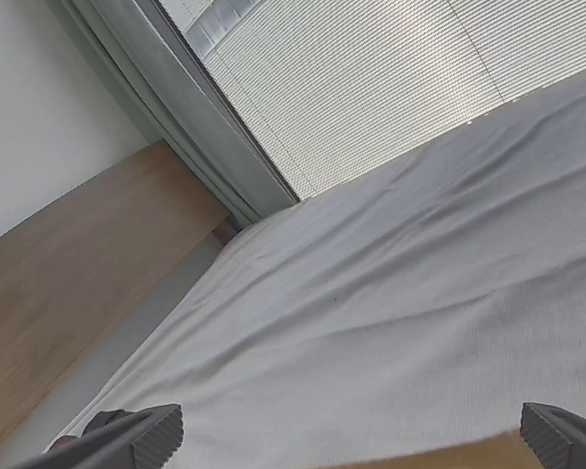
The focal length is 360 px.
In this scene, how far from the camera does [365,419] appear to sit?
0.292m

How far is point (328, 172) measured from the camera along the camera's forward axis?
124.7cm

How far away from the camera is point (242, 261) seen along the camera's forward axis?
1.043m

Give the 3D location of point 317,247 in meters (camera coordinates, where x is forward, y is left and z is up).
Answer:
(0.740, -0.049, -0.027)

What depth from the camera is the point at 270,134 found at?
1.276 metres

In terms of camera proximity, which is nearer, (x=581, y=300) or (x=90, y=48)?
(x=581, y=300)

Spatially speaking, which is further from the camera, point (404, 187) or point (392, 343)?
point (404, 187)

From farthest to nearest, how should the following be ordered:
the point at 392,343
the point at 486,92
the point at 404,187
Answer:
1. the point at 486,92
2. the point at 404,187
3. the point at 392,343

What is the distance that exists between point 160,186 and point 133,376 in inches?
27.58

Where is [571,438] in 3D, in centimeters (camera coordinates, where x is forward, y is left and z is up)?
(5.9, -5.8, -4.5)

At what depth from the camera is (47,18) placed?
1194 mm

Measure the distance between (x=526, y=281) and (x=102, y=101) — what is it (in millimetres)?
1489

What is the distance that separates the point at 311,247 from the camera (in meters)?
0.765

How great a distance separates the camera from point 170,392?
599mm

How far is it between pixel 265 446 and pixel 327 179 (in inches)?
39.87

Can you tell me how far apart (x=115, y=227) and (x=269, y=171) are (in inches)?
21.35

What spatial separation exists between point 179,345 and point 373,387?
56.6 centimetres

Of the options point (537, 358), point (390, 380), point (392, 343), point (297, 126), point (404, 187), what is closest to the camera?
point (537, 358)

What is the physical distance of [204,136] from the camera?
48.24 inches

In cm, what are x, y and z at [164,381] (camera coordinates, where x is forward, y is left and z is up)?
(65.2, 24.5, -27.2)

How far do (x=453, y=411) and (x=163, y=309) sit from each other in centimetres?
104.5

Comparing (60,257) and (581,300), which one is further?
(60,257)

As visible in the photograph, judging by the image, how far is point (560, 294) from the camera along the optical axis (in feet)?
0.817
